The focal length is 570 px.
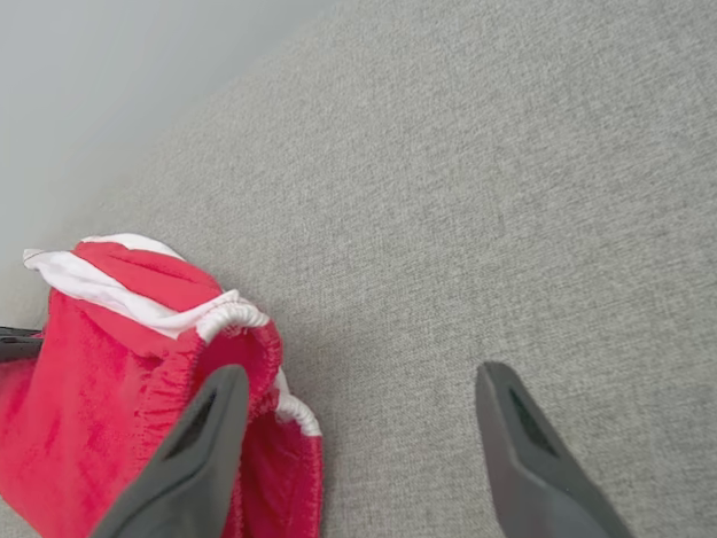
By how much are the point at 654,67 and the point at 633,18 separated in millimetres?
26

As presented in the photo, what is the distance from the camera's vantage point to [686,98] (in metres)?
0.17

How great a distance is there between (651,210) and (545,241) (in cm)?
3.0

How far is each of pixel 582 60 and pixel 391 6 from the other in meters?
0.14

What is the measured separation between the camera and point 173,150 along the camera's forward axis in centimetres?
41.0

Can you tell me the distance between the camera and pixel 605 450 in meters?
0.14

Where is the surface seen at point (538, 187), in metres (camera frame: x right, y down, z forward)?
(0.059, -0.026, 0.189)

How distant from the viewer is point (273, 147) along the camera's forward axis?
30.9 centimetres

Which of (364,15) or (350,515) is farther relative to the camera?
(364,15)

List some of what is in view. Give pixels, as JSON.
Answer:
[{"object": "garment", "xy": [114, 414]}]

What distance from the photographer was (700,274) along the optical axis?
5.74 inches

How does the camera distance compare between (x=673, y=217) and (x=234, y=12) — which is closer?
(x=673, y=217)

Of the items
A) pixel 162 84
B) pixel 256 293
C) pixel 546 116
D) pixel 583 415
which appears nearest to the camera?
pixel 583 415

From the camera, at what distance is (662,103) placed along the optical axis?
0.18 metres

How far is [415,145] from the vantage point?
23.6 centimetres

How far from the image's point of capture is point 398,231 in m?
0.22

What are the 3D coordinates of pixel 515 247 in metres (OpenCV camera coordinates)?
(0.050, -0.007, 0.184)

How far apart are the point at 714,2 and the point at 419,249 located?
119mm
